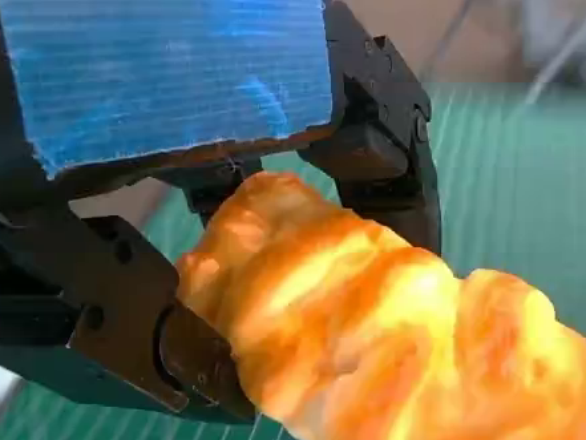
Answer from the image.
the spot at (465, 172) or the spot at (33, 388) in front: The spot at (33, 388).
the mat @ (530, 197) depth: 0.262 meters.
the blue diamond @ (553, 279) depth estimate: Not in frame.
